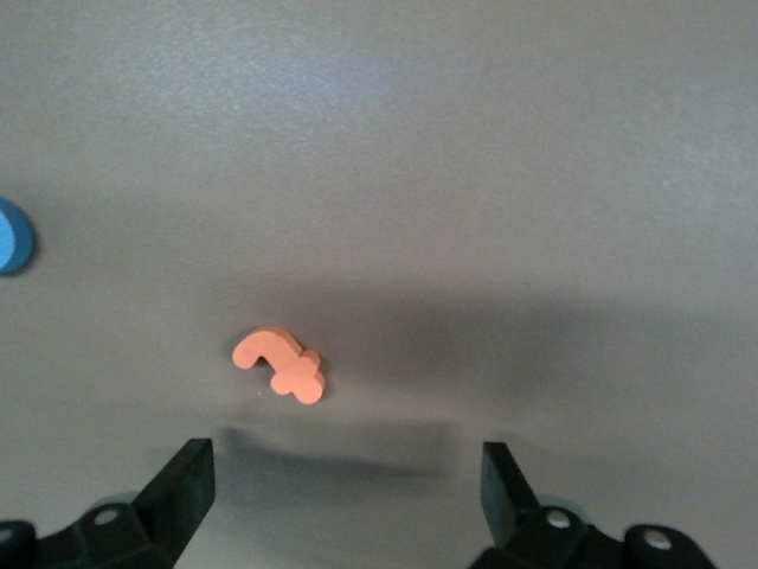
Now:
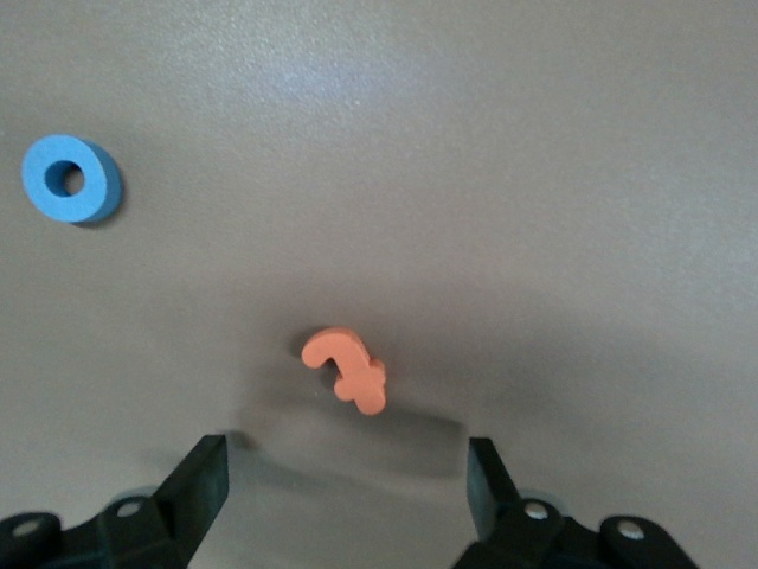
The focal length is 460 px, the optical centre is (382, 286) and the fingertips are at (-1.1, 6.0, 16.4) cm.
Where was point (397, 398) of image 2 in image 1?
[334, 384]
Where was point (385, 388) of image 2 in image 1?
[319, 376]
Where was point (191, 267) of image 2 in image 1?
[115, 295]
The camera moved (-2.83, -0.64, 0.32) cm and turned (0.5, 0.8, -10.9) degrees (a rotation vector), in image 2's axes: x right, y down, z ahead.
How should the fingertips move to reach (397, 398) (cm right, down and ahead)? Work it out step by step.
In image 1: (334, 384)
Lens distortion: small
Without the rotation = (334, 384) rotated by (-0.5, -0.8, 10.9) degrees = (309, 377)
Shift in x = 309 − 397 = -88 px
Pixels from centre = 309 − 382 = -73 px
Depth = (focal length × move right − pixels from centre × move ahead) ÷ shift = (460 × (-2.83) − (-73) × 0.32) ÷ (-88) = (-1301.8 − (-23.36)) ÷ (-88) = -1278.44 ÷ (-88) = 14.5 cm
Right of the camera = (x − centre x) × depth ÷ focal length = (397 − 382) × 14.5 ÷ 460 = 0.5 cm
Down from the camera = (y − centre y) × depth ÷ focal length = (398 − 286) × 14.5 ÷ 460 = 3.5 cm
Offset = (right, down, depth) − fingertips = (0.5, 3.5, 14.5) − (-1.1, 6.0, 16.4) = (1.6, -2.5, -1.9) cm
Would the fingertips close on that exact spot? no
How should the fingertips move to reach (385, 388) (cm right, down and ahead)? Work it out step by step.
In image 1: (319, 376)
Lens distortion: small
Without the rotation = (319, 376) rotated by (-0.5, -0.8, 10.9) degrees = (296, 366)
Shift in x = 296 − 385 = -89 px
Pixels from centre = 296 − 382 = -86 px
Depth = (focal length × move right − pixels from centre × move ahead) ÷ shift = (460 × (-2.83) − (-86) × 0.32) ÷ (-89) = (-1301.8 − (-27.52)) ÷ (-89) = -1274.28 ÷ (-89) = 14.3 cm
Right of the camera = (x − centre x) × depth ÷ focal length = (385 − 382) × 14.3 ÷ 460 = 0.1 cm
Down from the camera = (y − centre y) × depth ÷ focal length = (388 − 286) × 14.3 ÷ 460 = 3.2 cm
Offset = (right, down, depth) − fingertips = (0.1, 3.2, 14.3) − (-1.1, 6.0, 16.4) = (1.2, -2.8, -2.1) cm
Would the fingertips close on that exact spot? no
